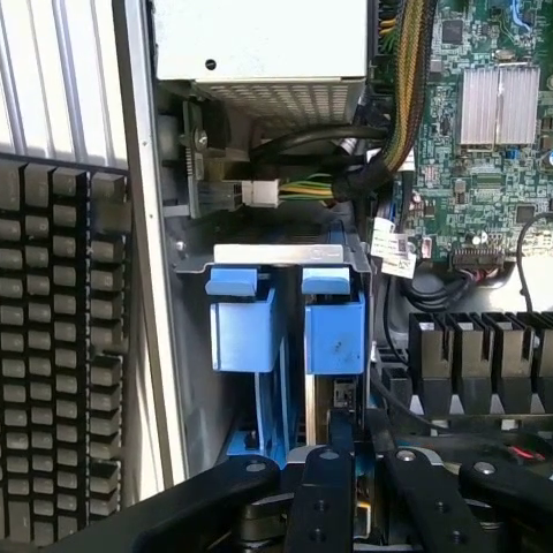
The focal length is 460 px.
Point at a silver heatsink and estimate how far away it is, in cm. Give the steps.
Position in the image: (499, 104)
Endpoints: (497, 144), (501, 67)
Span in the image = sqrt((501 - 497)^2 + (144 - 67)^2) = 77 px
Physical span: about 4.3 cm
Depth = focal length * physical span / span in the image = 460 * 4.3 / 77 = 25.7 cm
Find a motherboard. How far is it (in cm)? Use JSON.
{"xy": [545, 120], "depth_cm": 27.4}
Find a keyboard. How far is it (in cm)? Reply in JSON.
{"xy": [43, 225], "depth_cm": 28.4}
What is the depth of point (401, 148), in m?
0.210
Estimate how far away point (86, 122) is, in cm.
30.3
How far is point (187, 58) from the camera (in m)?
0.134
